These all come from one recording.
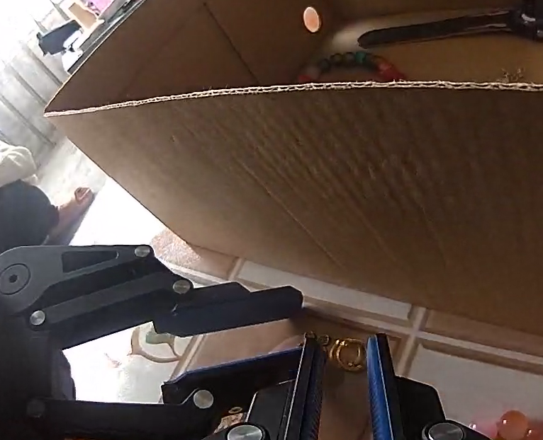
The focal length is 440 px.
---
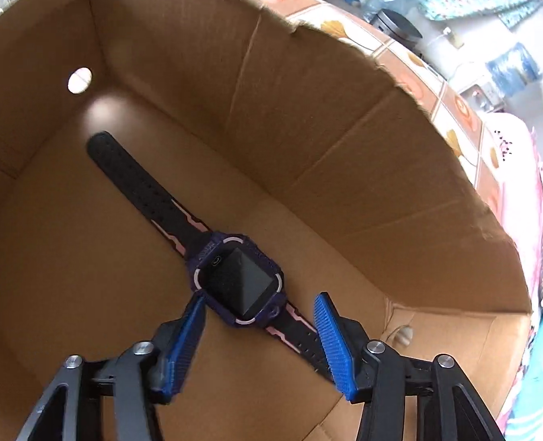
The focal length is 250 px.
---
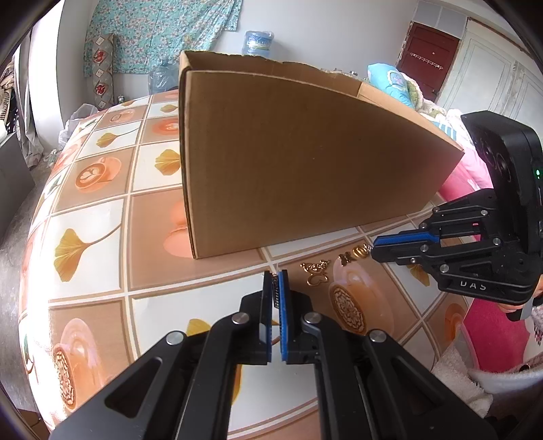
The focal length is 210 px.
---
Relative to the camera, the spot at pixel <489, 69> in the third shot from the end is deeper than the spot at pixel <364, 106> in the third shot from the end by 5.4 in.
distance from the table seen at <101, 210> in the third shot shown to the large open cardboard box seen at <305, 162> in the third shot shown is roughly 6.7 in
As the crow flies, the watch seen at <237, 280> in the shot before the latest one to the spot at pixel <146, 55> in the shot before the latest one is 6.3 in.
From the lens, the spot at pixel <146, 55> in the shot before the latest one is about 4.8 in away.
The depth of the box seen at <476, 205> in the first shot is 3.1 in.
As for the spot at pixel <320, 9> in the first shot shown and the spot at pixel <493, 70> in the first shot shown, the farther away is the spot at pixel <320, 9> in the first shot shown.
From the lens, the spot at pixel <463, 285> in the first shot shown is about 4.6 in away.
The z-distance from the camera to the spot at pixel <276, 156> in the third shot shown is 3.5 in.
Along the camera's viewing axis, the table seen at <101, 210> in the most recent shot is 5.4 in out.
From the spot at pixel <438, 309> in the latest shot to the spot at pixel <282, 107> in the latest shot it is 8.4 in.
